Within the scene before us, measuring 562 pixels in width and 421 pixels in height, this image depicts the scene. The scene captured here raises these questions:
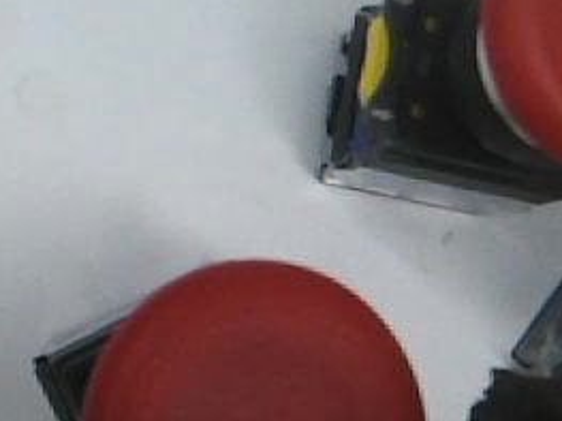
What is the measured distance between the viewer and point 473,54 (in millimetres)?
143

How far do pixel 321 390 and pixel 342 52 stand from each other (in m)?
0.10

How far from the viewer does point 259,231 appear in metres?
0.19

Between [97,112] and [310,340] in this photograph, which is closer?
[310,340]

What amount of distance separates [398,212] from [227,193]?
33 mm

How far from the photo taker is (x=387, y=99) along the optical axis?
160 millimetres

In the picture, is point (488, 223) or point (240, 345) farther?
point (488, 223)

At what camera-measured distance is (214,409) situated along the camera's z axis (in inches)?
4.37

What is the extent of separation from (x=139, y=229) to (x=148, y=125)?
0.063 feet

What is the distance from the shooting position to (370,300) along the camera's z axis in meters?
0.20

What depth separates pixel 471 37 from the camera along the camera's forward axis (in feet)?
0.47

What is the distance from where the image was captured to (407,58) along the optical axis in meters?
0.16

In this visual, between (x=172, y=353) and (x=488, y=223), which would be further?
(x=488, y=223)

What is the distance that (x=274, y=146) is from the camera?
0.639 ft

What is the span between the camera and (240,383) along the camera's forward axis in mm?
112

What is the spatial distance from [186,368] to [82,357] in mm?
56

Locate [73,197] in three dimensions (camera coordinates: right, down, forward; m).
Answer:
(-0.037, -0.002, 0.184)

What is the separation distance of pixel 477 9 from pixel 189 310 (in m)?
0.06

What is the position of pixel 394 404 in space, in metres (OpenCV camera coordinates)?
(0.012, 0.021, 0.117)

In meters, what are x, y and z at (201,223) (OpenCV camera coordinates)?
(-0.014, 0.002, 0.190)
